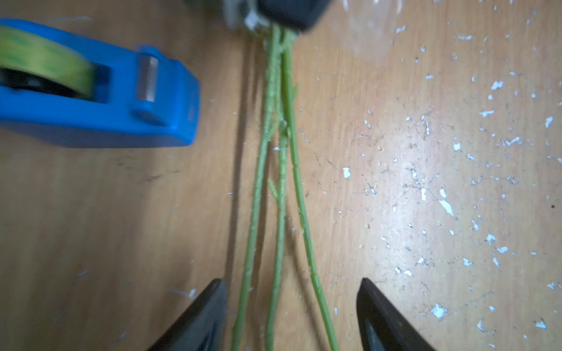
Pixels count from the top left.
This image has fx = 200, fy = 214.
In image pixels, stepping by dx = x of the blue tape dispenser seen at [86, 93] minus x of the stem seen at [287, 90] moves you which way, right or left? left
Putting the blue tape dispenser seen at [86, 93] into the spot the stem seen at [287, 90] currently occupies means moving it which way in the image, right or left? right
